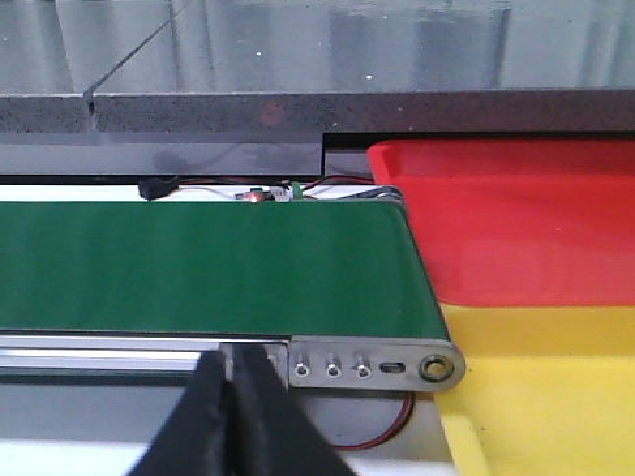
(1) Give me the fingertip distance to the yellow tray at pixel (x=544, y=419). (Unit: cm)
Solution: 29.1 cm
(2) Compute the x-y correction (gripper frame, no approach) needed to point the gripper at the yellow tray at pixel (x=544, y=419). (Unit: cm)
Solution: right: 16.5 cm / down: 14.8 cm
